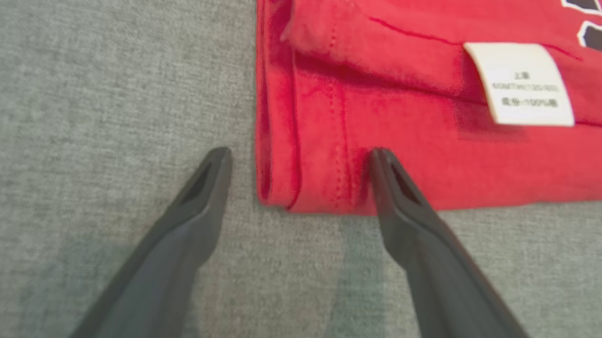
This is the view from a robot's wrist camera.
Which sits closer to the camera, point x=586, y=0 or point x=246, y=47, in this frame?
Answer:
Point x=246, y=47
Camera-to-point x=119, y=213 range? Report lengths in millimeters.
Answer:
Roughly 83mm
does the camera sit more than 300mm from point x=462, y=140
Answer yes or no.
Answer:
No
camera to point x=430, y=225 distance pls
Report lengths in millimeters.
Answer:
Roughly 77mm
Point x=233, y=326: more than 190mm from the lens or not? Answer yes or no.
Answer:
No
